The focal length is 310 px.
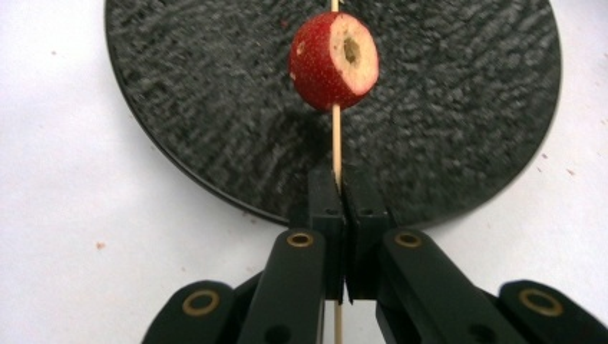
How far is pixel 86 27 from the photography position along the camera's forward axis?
14.8 cm

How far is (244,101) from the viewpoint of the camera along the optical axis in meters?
0.13

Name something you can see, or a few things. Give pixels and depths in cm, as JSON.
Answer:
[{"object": "thin wooden skewer", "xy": [334, 141], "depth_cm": 9.9}, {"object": "black textured plate", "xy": [465, 108], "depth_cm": 14.5}, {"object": "red fruit", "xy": [323, 60], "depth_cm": 8.9}]

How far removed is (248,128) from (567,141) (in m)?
0.16

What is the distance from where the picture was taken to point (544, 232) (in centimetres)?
14.6

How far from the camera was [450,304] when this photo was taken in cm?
5.2

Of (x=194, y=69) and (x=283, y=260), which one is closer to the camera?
(x=283, y=260)

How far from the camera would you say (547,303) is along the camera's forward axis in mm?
56

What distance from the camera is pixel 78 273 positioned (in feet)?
0.39

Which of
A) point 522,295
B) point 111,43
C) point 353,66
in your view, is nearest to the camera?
point 522,295

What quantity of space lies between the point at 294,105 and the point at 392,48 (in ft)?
0.20

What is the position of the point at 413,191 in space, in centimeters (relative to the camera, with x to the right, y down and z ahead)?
(4.4, 0.8, 12.5)

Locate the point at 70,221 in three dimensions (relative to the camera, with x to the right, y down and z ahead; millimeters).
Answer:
(-94, 20, 124)

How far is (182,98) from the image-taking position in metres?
0.12

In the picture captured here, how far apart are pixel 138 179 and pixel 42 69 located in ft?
0.23

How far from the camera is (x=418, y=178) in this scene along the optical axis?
0.13 metres

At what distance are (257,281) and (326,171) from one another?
4.3 cm

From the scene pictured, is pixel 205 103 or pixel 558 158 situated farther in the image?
pixel 558 158
